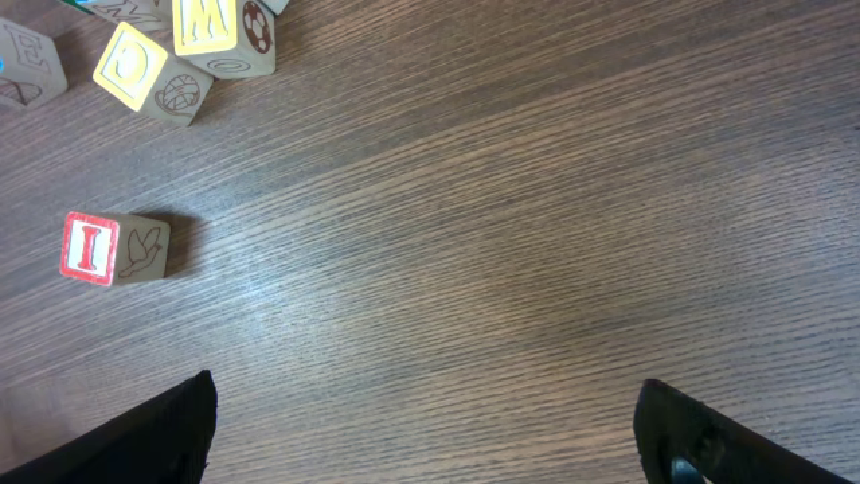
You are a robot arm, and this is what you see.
Q: Which gripper side, right or left, should face the red drawing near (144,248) for a sideways push, as the camera sees it?
A: left
Q: If the red drawing were dragged vertically to the bottom of the photo, would the bottom-right quarter contain it?
A: no
